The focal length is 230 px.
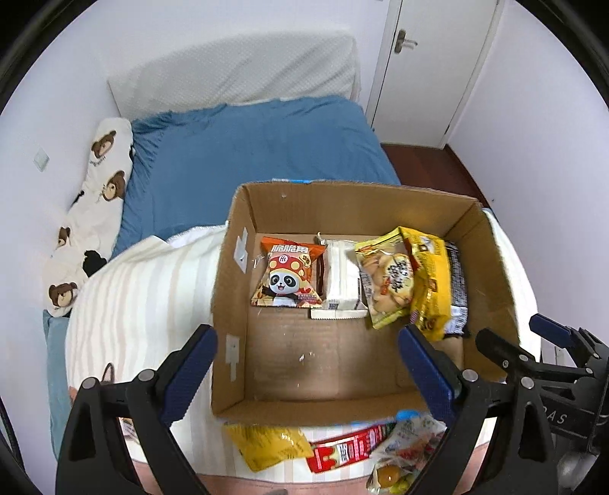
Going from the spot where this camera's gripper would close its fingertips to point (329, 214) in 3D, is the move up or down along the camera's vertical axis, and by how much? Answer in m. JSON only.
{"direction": "up", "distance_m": 0.093}

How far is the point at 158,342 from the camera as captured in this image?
27.0cm

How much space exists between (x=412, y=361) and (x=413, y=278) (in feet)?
0.72

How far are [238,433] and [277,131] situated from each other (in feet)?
3.72

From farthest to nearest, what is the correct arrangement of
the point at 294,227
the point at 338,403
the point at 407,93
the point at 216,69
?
the point at 407,93 → the point at 216,69 → the point at 294,227 → the point at 338,403

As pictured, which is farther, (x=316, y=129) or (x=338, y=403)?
(x=316, y=129)

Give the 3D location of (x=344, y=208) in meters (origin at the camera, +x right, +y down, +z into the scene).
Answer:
(0.050, -0.065, 0.302)

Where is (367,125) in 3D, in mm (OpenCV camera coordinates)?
(325, -711, 1088)

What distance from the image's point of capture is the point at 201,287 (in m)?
0.30

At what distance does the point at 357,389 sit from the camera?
0.26 metres

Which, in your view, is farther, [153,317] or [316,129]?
[316,129]

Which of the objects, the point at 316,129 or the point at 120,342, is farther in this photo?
the point at 316,129

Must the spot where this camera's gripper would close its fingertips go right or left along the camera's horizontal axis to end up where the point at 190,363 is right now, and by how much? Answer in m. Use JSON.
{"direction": "left", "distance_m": 0.047}

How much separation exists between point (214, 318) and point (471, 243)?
0.35m

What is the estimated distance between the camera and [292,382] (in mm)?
264

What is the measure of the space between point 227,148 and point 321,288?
91.5cm

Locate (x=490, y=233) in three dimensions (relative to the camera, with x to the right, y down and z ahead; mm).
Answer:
(254, -34, 251)

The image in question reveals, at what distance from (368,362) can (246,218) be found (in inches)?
9.68

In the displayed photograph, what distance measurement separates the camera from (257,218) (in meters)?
0.32

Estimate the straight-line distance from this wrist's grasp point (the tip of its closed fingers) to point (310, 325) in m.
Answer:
0.17

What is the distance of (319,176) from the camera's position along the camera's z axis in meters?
0.88

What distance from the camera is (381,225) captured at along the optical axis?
33.2 centimetres

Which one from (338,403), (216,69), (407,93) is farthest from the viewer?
(407,93)

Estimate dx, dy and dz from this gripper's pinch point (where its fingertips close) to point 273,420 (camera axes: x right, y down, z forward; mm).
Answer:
(-30, 114, 46)

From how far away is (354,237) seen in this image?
0.35 m

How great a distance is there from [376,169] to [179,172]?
33.35 inches

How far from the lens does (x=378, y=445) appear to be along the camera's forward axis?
9.24 inches
